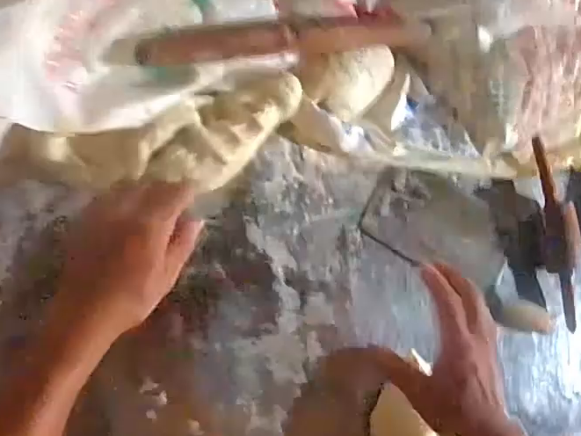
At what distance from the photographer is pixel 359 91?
0.550 meters

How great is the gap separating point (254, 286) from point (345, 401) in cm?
16.3

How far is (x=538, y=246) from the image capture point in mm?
634

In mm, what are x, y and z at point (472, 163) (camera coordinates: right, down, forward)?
(218, -65, 619)

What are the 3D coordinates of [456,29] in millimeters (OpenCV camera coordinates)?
(184, -207, 549)

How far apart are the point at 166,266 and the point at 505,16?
0.439 metres

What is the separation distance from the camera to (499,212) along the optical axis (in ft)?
2.057

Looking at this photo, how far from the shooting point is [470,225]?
2.029ft

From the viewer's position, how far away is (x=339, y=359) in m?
0.566

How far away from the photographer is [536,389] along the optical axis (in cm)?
62.6

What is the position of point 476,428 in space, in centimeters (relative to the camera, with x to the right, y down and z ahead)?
(15.9, 17.3, 40.9)

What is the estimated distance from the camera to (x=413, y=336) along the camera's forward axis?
0.588m

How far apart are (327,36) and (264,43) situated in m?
0.067

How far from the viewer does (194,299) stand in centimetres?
54.6

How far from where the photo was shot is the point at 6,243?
0.497 m
